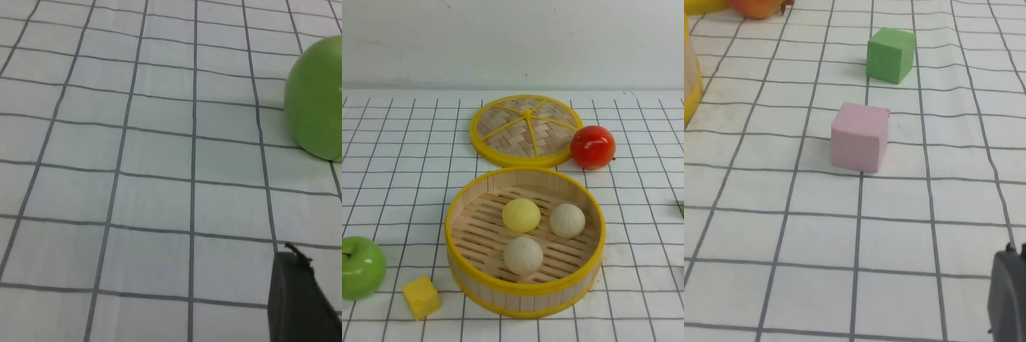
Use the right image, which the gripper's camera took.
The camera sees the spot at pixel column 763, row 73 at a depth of 411 millimetres.
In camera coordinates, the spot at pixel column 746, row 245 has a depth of 261 millimetres.
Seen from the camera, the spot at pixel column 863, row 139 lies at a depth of 289 millimetres.
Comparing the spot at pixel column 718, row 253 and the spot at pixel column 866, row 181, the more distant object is the spot at pixel column 866, row 181.
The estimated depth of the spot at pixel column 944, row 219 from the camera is 276 millimetres.
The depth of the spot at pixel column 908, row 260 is 253 millimetres.
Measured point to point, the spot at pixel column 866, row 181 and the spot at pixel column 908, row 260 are 71 millimetres apart.
